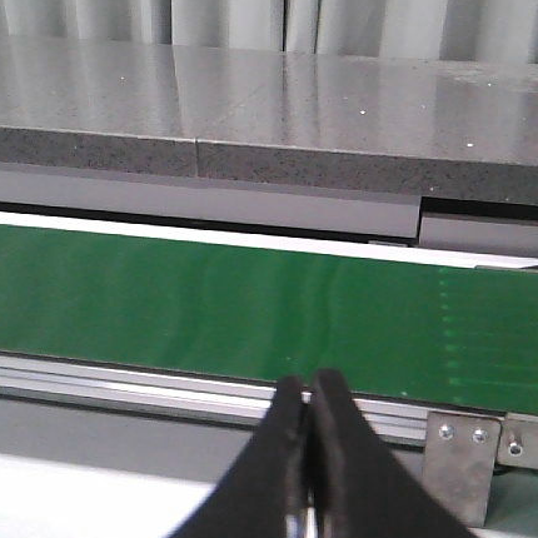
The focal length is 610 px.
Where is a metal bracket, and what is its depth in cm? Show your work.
Pixel: (462, 441)
Edge pixels: (424, 462), (492, 473)
Apparent span = √((492 − 424)² + (473 − 462)²) = 69 px
Real span ≈ 3.2 cm
Depth = focal length × real span / apparent span = 610 × 3.2 / 69 = 28.3 cm
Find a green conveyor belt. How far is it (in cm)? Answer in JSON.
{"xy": [498, 340], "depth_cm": 34.3}
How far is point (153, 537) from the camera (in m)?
0.306
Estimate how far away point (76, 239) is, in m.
0.447
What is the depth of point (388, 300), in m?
0.380
